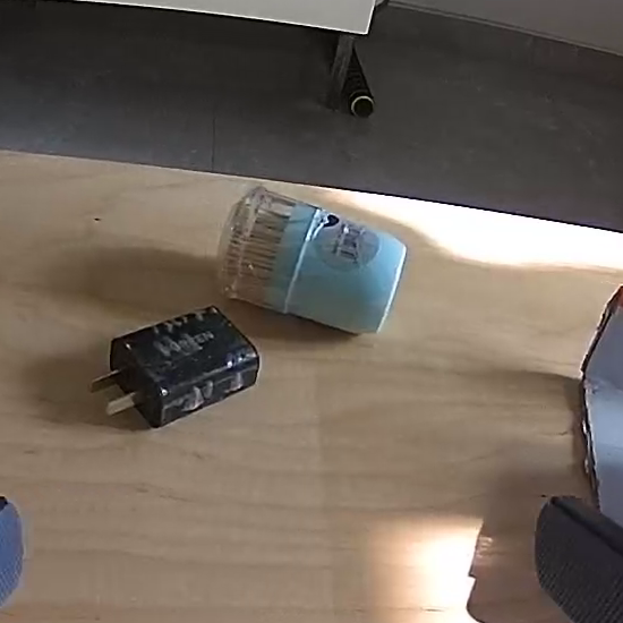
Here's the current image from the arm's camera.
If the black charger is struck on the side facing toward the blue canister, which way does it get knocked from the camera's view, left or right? Left.
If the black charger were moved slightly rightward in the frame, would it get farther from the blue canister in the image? No.
